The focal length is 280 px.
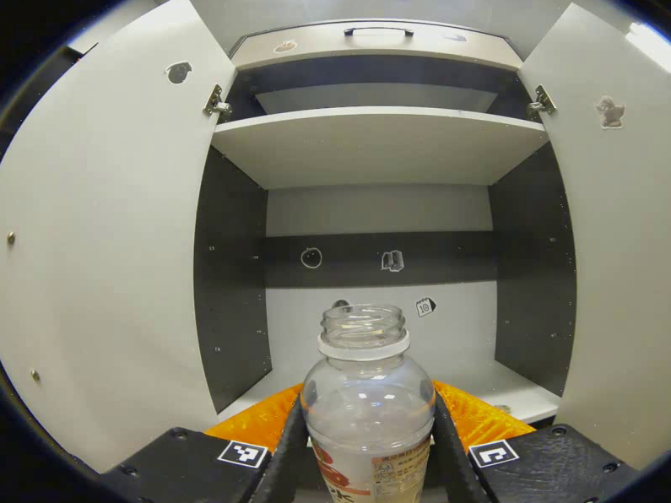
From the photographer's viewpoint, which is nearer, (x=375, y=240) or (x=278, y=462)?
(x=278, y=462)

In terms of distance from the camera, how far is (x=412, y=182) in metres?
0.51

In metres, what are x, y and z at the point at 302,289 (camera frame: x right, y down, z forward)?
(-0.065, 0.083, 0.521)

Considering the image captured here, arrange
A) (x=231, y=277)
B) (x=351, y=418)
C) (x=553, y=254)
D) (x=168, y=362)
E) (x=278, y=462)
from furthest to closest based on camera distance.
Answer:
(x=231, y=277), (x=553, y=254), (x=168, y=362), (x=351, y=418), (x=278, y=462)

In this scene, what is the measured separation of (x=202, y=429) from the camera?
0.704 ft

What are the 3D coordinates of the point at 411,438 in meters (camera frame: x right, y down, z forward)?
(0.028, 0.087, 0.084)

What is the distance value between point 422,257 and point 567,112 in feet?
1.28

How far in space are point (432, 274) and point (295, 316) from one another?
0.28m

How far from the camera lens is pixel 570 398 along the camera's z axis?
0.624ft

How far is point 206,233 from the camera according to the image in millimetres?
321

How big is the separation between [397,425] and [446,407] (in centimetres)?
3.3

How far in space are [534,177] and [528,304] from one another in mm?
234

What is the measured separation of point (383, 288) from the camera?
0.51 meters

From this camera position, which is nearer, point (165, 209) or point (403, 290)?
point (165, 209)

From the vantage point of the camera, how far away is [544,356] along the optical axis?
11.23 inches

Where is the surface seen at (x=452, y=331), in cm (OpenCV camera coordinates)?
(22.9, 18.0, 48.5)

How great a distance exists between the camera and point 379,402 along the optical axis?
0.296 ft

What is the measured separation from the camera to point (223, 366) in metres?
0.32

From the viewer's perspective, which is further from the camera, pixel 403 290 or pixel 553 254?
pixel 403 290

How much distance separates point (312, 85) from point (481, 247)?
0.47 meters

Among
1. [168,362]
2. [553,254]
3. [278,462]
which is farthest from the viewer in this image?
[553,254]

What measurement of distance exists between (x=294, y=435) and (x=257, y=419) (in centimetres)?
2.3

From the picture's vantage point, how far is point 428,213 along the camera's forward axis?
510 mm
